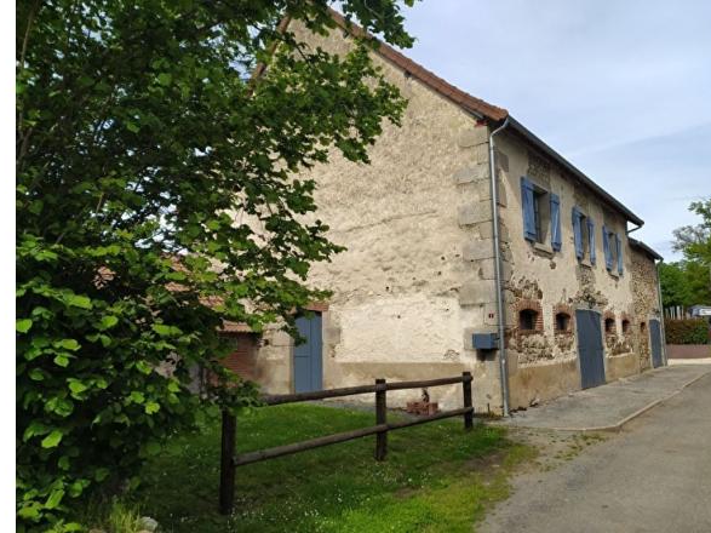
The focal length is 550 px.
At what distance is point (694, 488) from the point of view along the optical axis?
17.8ft

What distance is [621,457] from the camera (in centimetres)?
672

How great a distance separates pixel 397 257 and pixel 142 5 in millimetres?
8349

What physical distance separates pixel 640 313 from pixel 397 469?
614 inches

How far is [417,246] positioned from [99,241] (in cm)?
804

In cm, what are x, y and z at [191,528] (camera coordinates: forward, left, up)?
(426, 126, -202)

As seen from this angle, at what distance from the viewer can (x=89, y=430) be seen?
333 centimetres

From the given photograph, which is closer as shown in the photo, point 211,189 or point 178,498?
point 211,189

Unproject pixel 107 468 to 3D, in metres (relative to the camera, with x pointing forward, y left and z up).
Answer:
(3.26, 1.46, -1.19)

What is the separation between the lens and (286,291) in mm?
3674

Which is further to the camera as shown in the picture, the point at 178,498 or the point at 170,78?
the point at 178,498

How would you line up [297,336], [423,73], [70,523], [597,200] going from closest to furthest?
[70,523] → [297,336] → [423,73] → [597,200]

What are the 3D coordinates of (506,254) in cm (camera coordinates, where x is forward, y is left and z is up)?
(1007, -281, 21)

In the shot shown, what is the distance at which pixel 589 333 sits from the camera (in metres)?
13.6

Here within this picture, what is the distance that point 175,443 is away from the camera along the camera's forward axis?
330 cm

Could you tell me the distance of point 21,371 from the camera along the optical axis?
8.95 ft

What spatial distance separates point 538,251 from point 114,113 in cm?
979

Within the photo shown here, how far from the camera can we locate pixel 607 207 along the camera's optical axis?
16355mm

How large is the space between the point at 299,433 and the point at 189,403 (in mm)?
4533

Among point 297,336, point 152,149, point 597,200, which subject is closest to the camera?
point 152,149

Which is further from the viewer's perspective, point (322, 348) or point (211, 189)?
point (322, 348)

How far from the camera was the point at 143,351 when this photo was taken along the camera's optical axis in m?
3.08

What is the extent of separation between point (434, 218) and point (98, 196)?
26.7 feet
